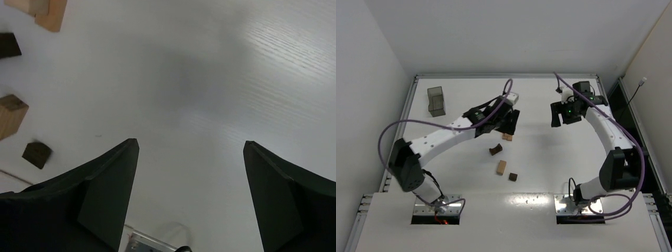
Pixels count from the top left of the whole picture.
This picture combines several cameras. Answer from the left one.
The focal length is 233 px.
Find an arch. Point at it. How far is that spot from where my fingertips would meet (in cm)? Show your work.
Where the fingertips would meet: at (188, 147), depth ~ 14.9 cm
Arch: at (9, 45), depth ~ 29.5 cm
Forward = object depth - fingertip depth = 29.5 - 14.9 = 14.6 cm
Right of the fingertips ~ -23.3 cm
Down from the fingertips ~ -10.9 cm
Distance = sqrt(forward**2 + right**2 + down**2) = sqrt(14.6**2 + (-23.3)**2 + (-10.9)**2) = 29.6 cm
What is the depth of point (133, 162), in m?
0.14
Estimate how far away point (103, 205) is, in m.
0.10
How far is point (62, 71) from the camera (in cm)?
30.9
